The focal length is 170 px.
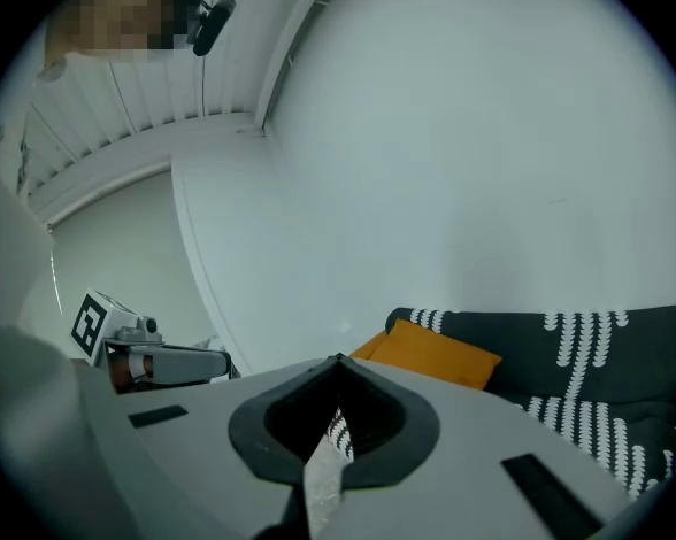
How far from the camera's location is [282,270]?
1.544 meters

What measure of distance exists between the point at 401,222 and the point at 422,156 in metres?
0.307

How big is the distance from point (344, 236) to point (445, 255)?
683 mm

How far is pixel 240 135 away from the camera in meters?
1.435

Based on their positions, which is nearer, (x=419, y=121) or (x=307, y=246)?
(x=419, y=121)

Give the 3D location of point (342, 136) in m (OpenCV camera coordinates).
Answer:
(0.025, -0.807, 0.896)

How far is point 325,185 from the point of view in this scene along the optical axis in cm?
118.0

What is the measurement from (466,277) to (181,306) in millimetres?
2005

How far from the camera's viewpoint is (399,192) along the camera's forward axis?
0.748 meters

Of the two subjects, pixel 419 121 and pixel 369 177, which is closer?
pixel 419 121

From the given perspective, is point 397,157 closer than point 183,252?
Yes

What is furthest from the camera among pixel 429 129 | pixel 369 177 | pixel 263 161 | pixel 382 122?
pixel 263 161

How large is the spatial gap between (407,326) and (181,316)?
177.3cm

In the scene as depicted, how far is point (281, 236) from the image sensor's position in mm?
1568

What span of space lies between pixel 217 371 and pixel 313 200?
1.418 meters

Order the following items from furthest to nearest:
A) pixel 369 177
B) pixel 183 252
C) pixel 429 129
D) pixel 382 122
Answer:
pixel 183 252 > pixel 369 177 > pixel 382 122 > pixel 429 129

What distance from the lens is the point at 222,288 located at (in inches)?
50.93

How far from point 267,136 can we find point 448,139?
186.9 centimetres

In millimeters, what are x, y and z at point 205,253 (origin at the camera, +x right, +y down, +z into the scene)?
(-1114, -141, 1248)

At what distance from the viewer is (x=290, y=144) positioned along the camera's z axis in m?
1.399

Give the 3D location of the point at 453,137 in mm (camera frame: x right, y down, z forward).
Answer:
(417, -481, 469)

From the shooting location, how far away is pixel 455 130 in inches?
17.73

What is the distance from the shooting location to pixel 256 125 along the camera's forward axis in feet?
4.871
